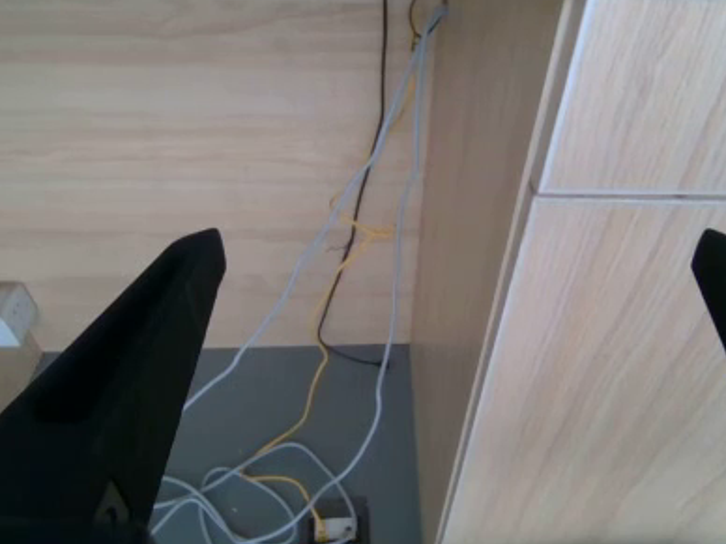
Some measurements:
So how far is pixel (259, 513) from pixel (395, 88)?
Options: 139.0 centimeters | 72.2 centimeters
72.2 centimeters
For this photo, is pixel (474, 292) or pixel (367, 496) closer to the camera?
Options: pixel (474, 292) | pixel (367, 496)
pixel (474, 292)
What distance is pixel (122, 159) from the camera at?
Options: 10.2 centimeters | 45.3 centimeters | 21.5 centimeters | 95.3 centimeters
95.3 centimeters
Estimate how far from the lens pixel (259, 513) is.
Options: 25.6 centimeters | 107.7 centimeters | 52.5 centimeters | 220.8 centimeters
107.7 centimeters
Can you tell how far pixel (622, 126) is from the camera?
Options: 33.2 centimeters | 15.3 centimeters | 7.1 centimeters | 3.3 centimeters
33.2 centimeters
